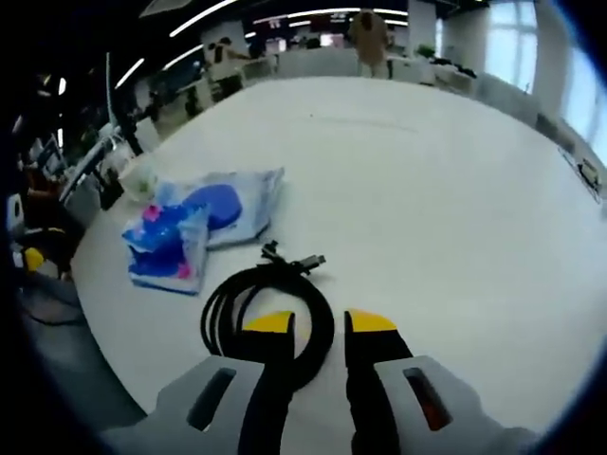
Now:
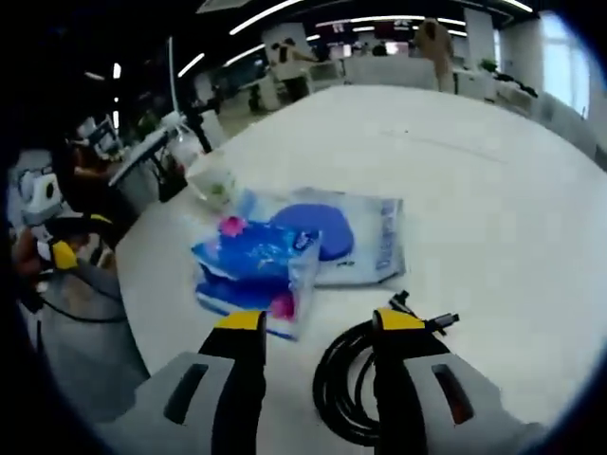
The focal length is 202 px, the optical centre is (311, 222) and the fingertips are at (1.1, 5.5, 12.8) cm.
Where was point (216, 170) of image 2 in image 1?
[140, 169]
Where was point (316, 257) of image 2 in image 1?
[203, 222]
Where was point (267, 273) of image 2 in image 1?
[170, 240]
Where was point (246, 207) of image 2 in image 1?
[164, 196]
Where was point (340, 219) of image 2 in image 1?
[232, 193]
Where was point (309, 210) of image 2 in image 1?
[210, 191]
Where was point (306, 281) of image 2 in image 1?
[199, 244]
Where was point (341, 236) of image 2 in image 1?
[230, 206]
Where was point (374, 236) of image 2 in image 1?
[256, 202]
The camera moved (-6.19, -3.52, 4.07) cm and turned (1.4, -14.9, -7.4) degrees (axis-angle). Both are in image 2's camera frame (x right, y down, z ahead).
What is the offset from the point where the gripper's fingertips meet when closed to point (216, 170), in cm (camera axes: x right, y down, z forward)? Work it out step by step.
In image 1: (140, 169)
Lens distortion: too large to triangulate
Depth ~ 24.9 cm
Right of the camera ~ -13.0 cm
Down from the camera ~ -7.2 cm
From the fingertips = (right, down, depth) - fingertips = (-13.0, -7.2, 24.9) - (1.1, 5.5, 12.8) = (-14.1, -12.7, 12.1) cm
Would the fingertips close on that exact spot? no
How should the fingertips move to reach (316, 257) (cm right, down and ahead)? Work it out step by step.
In image 1: (203, 222)
Lens distortion: too large to triangulate
Depth ~ 16.7 cm
Right of the camera = (x - centre x) * depth / focal length = (316 - 311) * 16.7 / 202 = 0.4 cm
Down from the camera = (y - centre y) * depth / focal length = (257 - 222) * 16.7 / 202 = 2.9 cm
From the fingertips = (right, down, depth) - fingertips = (0.4, 2.9, 16.7) - (1.1, 5.5, 12.8) = (-0.7, -2.6, 3.9) cm
Would the fingertips close on that exact spot? no
